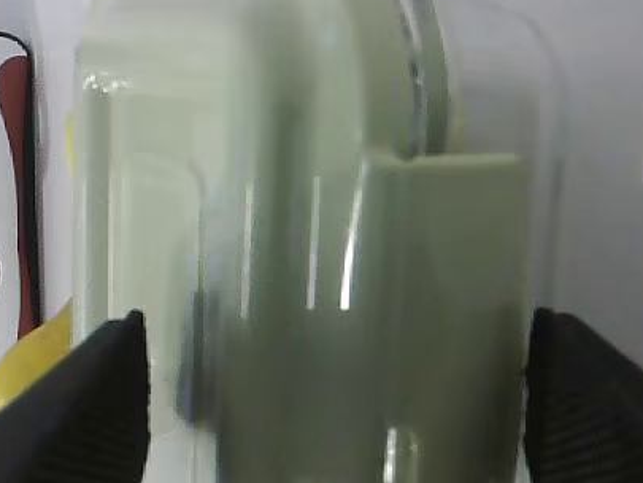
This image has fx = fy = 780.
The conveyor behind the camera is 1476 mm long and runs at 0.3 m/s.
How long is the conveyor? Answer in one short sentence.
The conveyor is 1476 mm long.
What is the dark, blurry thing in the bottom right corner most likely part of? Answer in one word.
Gripper
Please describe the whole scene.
A pale green, shiny object fills most of the view, close to the camera and blurry, with clear or translucent edges around it. Dark shapes show at the lower left and lower right, and bits of something yellow and a dark red strip are at the left. The background on the right is a plain light grey.
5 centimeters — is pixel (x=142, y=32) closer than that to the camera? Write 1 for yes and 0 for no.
0
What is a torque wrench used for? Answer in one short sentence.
It tightens a bolt or nut to a set torque.
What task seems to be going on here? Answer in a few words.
Picking up or handling an object
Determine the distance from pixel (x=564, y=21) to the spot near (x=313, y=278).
about 6.8 centimeters
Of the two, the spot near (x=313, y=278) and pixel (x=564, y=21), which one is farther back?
pixel (x=564, y=21)
